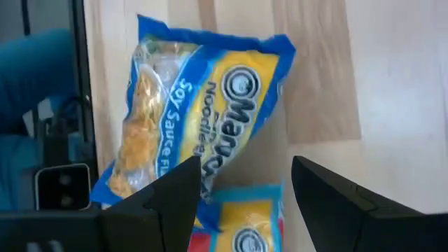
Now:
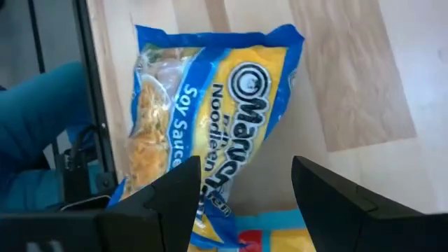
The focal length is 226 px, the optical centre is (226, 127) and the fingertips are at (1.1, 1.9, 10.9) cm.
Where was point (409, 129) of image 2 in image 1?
[356, 132]
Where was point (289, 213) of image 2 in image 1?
[255, 188]
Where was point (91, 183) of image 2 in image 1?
[70, 152]
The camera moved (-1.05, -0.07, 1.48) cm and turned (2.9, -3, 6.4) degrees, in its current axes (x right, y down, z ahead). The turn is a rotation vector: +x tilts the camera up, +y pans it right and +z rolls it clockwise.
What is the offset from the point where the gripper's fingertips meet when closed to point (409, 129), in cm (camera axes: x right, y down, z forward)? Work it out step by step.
Same point in image 1: (356, 132)
Lens distortion: small
Corrected for the turn = (356, 132) rotated by (-2.9, 3, -6.4) degrees = (373, 128)
Disparity in x = 373 − 409 = -36 px
Pixels from centre = 373 − 226 = 147 px
Depth = (focal length × move right − pixels from centre × move ahead) ÷ disparity = (226 × (-1.05) − 147 × 1.48) ÷ (-36) = (-237.3 − 217.56) ÷ (-36) = -454.86 ÷ (-36) = 12.6 cm
Right of the camera = (x − centre x) × depth ÷ focal length = (409 − 226) × 12.6 ÷ 226 = 10.2 cm
Down from the camera = (y − centre y) × depth ÷ focal length = (129 − 127) × 12.6 ÷ 226 = 0.1 cm
Offset = (right, down, depth) − fingertips = (10.2, 0.1, 12.6) − (1.1, 1.9, 10.9) = (9.1, -1.8, 1.7) cm
If I closed now, would that point be between the fingertips? no
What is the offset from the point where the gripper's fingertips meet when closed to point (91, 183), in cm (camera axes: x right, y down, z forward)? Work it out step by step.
Same point in image 1: (70, 152)
Lens distortion: small
Corrected for the turn = (70, 152) rotated by (-2.9, 3, -6.4) degrees = (90, 179)
Disparity in y = 179 − 183 = -4 px, too small to triangulate
Depth ≈ 21.0 cm
Right of the camera ≈ -12.7 cm
Down from the camera ≈ 5.3 cm
Offset = (right, down, depth) − fingertips = (-12.7, 5.3, 21.0) − (1.1, 1.9, 10.9) = (-13.8, 3.4, 10.1) cm
If I closed now, would that point be between the fingertips? no
